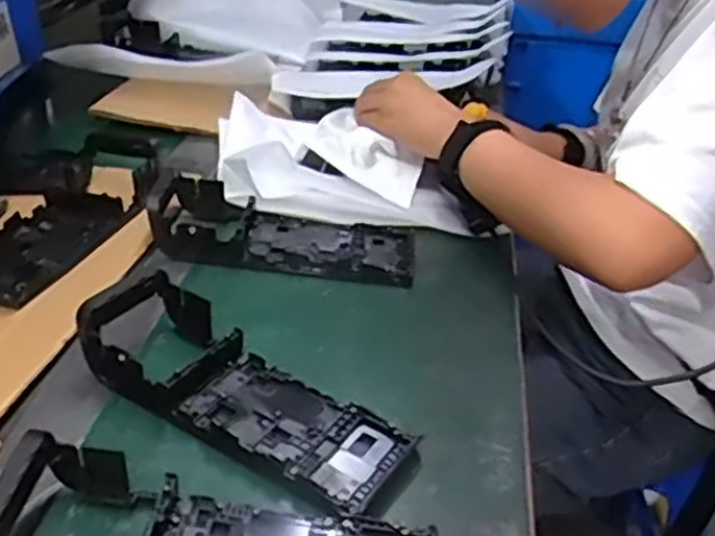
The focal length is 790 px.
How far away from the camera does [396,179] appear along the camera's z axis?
0.765 m

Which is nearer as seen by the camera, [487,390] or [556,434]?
[487,390]

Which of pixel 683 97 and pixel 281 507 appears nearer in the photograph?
pixel 281 507

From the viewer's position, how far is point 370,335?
599 millimetres

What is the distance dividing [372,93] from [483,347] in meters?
0.292

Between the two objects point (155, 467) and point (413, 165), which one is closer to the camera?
point (155, 467)

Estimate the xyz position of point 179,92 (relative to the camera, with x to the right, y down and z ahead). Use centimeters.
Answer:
(-21.0, -20.7, 93.2)

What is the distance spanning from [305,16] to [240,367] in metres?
0.789

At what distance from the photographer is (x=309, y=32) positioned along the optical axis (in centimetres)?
117.9

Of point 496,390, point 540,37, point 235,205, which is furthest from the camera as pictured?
point 540,37

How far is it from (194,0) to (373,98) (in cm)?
55.2

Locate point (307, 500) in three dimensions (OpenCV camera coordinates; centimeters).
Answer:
(-2.7, 12.7, 43.2)

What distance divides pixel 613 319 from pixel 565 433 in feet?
0.431

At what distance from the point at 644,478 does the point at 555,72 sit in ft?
2.413

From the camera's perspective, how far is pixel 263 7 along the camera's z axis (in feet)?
3.921

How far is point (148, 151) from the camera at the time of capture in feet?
2.309

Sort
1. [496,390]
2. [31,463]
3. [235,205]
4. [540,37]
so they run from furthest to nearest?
[540,37] > [235,205] > [496,390] > [31,463]

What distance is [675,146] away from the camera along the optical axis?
1.871 feet

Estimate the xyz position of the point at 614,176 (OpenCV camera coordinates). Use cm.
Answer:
(18.4, -6.5, 58.2)

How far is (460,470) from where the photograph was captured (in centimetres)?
48.5

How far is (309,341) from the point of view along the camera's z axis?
0.578 m

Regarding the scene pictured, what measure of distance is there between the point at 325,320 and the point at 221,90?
0.438 meters

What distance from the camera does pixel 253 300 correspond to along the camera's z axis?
60.6 cm
